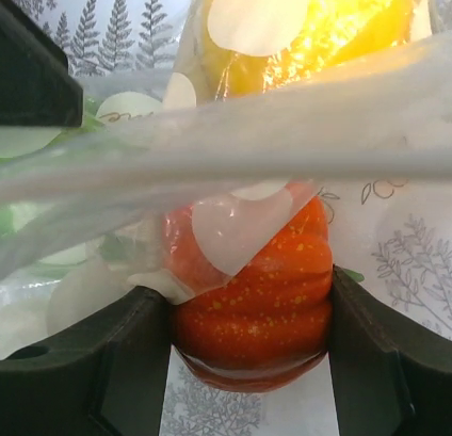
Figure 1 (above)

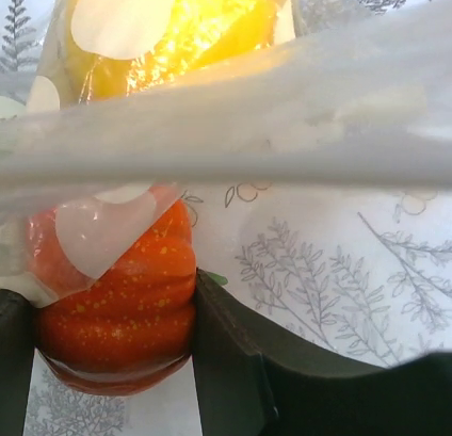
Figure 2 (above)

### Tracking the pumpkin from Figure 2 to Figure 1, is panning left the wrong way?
yes

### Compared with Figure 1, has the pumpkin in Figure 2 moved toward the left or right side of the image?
left

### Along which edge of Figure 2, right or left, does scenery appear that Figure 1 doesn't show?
right

